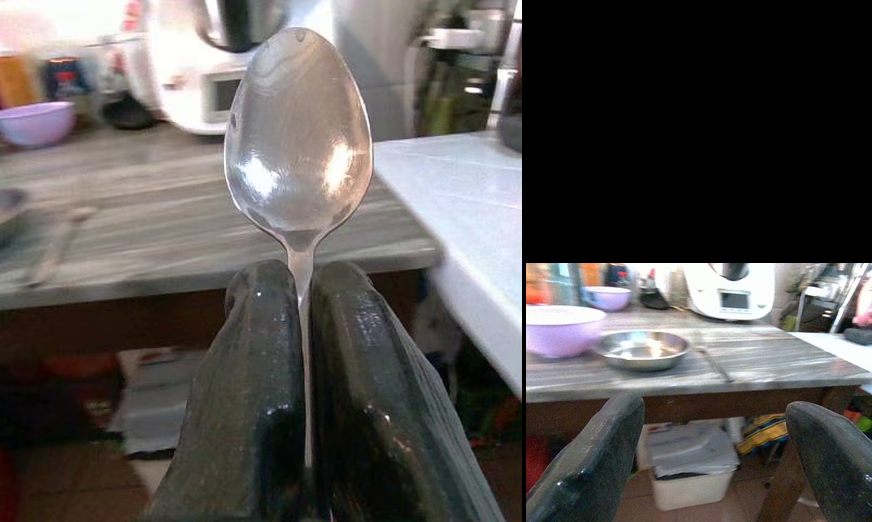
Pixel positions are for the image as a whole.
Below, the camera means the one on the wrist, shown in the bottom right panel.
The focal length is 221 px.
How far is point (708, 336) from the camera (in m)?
0.533
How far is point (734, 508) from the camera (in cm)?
90.8
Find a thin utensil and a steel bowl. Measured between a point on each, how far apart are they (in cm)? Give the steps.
Thin utensil: pixel (714, 364), depth ≈ 38.5 cm
Steel bowl: pixel (642, 348), depth ≈ 38.8 cm
Difference across the image ≈ 12.9 cm
Depth difference = 38.8 - 38.5 = 0.3 cm
Straight-line distance = √(difference across the image² + depth difference²) = √(12.9² + 0.3²) = 12.9 cm
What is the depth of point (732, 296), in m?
0.673
